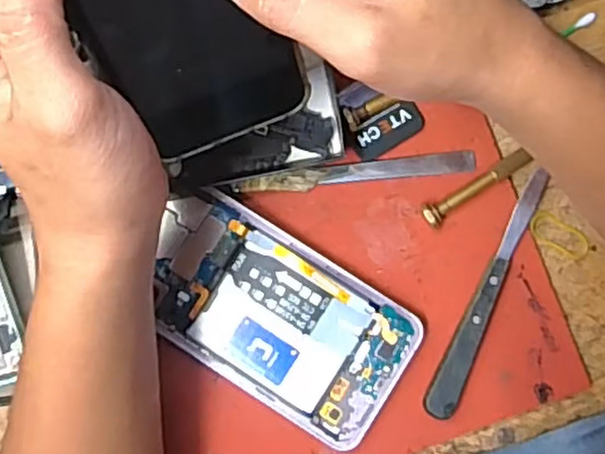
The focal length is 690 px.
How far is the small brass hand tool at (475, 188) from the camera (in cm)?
35.7
